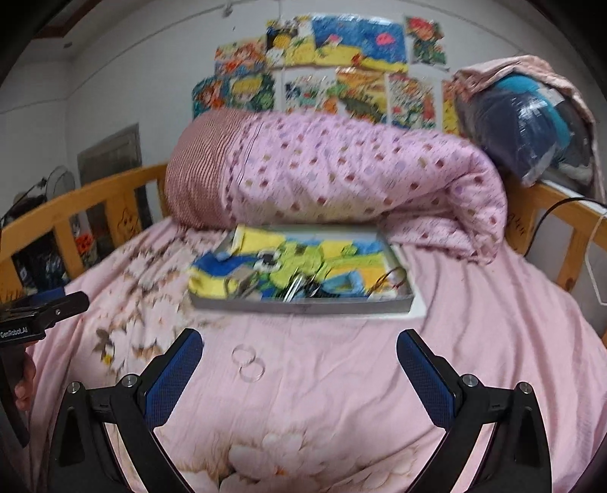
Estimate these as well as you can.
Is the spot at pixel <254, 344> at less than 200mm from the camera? No.
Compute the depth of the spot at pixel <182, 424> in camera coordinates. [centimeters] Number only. 17.6
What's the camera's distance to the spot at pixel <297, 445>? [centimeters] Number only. 16.6
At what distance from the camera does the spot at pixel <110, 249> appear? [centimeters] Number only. 157.0
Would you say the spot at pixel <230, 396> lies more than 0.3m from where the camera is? No.
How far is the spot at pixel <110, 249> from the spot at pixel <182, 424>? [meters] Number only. 2.114
